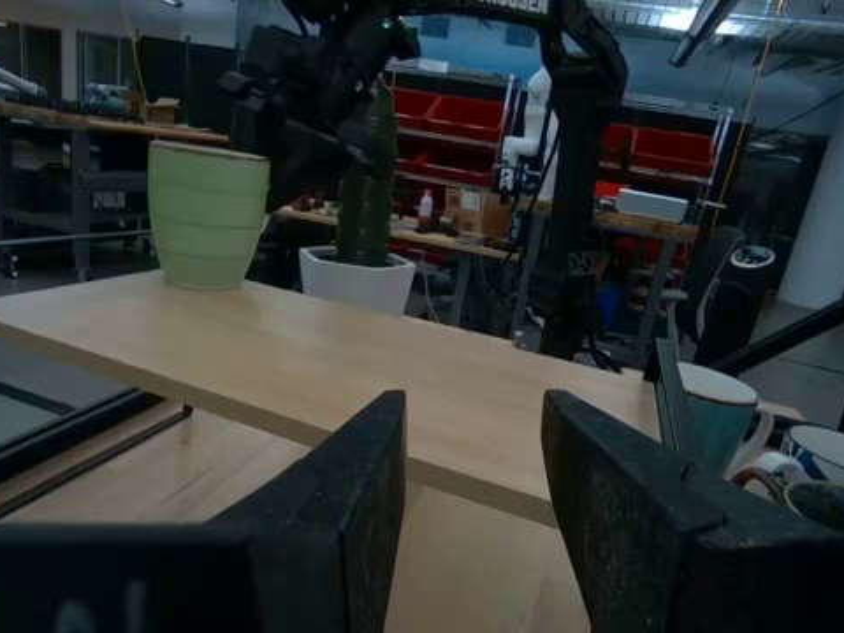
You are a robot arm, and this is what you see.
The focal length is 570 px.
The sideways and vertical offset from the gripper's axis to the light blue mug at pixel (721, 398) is 9.3 inches to the right and 6.7 inches down.
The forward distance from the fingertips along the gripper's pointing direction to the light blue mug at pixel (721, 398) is 13.2 inches.
